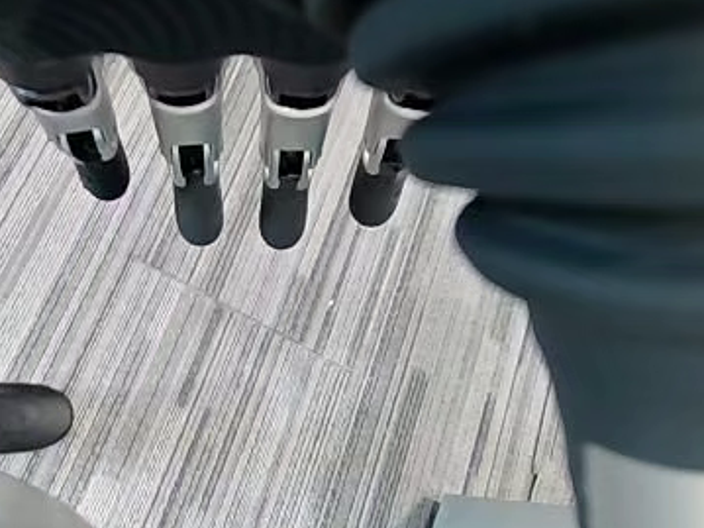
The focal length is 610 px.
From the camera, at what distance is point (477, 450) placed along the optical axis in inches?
29.42

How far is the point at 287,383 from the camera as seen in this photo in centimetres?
64.9

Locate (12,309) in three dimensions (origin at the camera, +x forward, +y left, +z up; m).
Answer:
(0.526, 0.311, -0.040)

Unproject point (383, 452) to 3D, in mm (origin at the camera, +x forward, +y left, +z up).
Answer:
(686, -35, -212)

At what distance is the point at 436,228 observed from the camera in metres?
0.808

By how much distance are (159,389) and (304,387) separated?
0.161m

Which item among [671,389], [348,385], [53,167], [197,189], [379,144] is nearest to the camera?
[671,389]

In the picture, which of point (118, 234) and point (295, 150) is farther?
point (118, 234)

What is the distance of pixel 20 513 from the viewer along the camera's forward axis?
140 mm

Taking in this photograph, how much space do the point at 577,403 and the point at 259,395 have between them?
23.06 inches

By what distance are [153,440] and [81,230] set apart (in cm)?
21.8

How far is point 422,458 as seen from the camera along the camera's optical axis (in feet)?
2.324

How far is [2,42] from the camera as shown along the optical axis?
8.3cm

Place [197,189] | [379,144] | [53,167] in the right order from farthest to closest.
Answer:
[53,167] > [197,189] > [379,144]

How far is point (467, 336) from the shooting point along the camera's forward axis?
786mm

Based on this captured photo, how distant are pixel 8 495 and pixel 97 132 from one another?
101 mm

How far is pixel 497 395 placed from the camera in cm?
78.4

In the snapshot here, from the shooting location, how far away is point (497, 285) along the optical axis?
0.237 ft

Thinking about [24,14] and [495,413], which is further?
[495,413]

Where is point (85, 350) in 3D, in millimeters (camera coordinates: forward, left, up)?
(550, 253, -81)

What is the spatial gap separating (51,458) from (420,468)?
0.403 m

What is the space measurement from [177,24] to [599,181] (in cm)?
5.4

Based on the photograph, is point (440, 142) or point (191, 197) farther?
point (191, 197)
